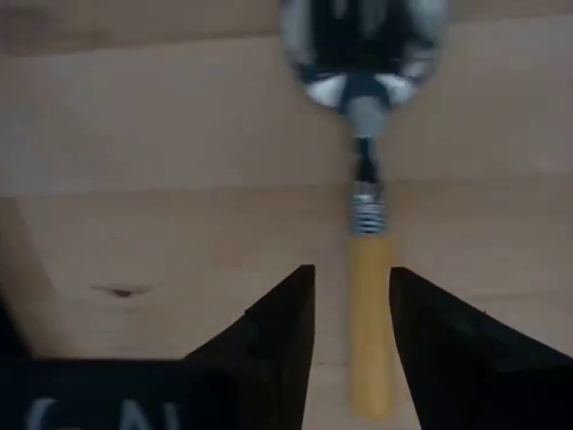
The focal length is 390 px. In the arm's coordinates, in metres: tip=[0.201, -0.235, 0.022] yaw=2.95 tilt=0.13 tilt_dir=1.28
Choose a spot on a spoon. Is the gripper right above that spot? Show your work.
Spoon: pixel (369, 227)
Spot straight below the gripper: (350, 223)
Error right in the image ≈ 0.006 m
Error up in the image ≈ -0.001 m
Image right, in the arm's axes = (cos(yaw), sin(yaw)) = (cos(2.95), sin(2.95)) = (-0.982, 0.190)
Image up, in the arm's axes = (-sin(yaw), cos(yaw)) = (-0.190, -0.982)
Move = error right × image right + error up × image up = 0.006 × (-0.982, 0.190) + (-0.001) × (-0.190, -0.982) = (-0.006, 0.002) m
New position = tip + move = (0.201, -0.235) + (-0.006, 0.002) = (0.195, -0.233) m
Distance to move = √((-0.006)² + 0.002²) = 0.006 m
Lined up (within 0.02 m)? 0.006 < 0.02, so yes
